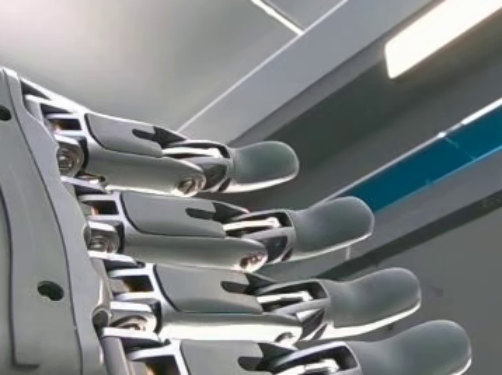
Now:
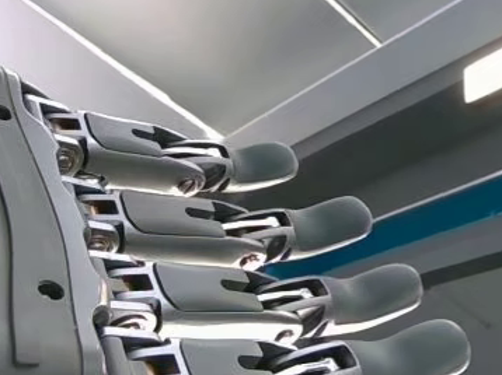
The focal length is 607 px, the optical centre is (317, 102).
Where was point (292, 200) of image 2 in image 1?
hidden
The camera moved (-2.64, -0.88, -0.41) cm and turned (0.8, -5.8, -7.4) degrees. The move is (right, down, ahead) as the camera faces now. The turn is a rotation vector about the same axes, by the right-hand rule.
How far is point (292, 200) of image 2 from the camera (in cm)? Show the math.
Match in image 1: hidden, so can't triangulate
Depth by eye ≈ 285.4 cm
